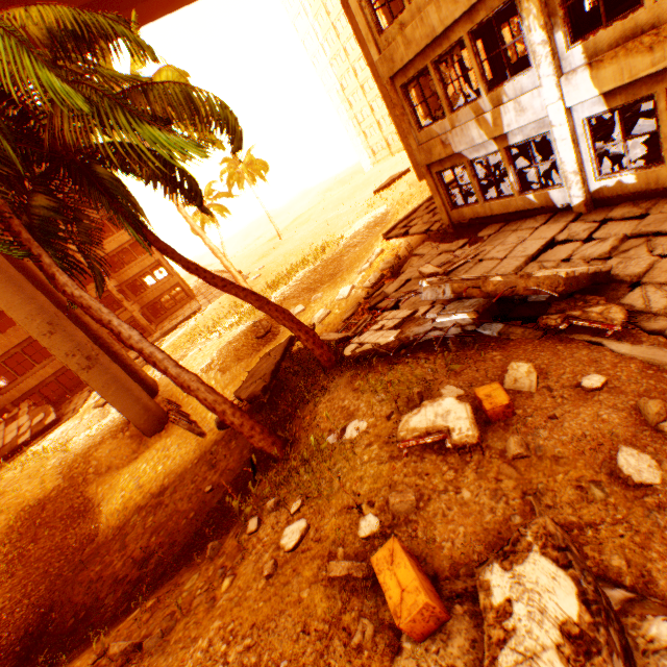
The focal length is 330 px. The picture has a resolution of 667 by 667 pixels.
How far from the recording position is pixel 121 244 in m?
34.2

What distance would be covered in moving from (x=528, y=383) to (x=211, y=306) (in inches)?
1058

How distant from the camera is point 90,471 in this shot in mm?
15602

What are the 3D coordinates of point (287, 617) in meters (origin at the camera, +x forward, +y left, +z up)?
(3.69, 0.51, -3.14)

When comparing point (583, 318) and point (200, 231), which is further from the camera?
point (200, 231)

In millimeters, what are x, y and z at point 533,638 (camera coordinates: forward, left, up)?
(2449, -1466, -2239)

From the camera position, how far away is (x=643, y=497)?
3.25 meters

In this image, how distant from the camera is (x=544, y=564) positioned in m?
2.72

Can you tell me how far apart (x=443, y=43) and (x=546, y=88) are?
128 inches

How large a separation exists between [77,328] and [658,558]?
19180mm

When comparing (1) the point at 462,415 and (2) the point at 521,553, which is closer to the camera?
(2) the point at 521,553

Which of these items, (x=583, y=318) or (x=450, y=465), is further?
(x=583, y=318)

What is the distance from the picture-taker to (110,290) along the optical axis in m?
30.2

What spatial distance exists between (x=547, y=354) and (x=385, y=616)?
4405 millimetres

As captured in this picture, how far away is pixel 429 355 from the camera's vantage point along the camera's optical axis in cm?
696

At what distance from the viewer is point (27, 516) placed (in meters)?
13.5

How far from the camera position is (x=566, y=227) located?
8742mm

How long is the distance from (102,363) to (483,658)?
17167mm

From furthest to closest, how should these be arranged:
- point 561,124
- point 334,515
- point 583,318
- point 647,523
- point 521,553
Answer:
point 561,124
point 583,318
point 334,515
point 647,523
point 521,553

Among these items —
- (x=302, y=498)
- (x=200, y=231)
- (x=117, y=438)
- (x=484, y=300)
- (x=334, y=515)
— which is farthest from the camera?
(x=200, y=231)

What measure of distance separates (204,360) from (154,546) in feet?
35.9

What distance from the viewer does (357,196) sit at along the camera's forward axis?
1905 inches

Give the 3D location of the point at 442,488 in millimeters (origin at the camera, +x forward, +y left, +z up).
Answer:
(4234, -1383, -1965)
